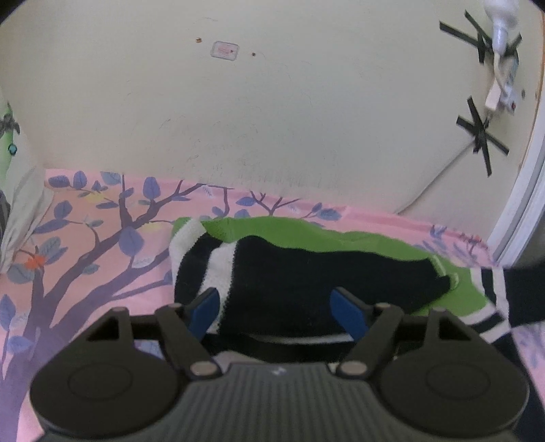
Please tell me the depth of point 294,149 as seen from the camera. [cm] 36.9 cm
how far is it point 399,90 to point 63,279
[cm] 50.0 cm
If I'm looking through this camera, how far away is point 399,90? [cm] 32.9 cm
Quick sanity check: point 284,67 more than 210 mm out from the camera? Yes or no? yes
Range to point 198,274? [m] 0.189 m
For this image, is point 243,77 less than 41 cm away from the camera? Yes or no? yes
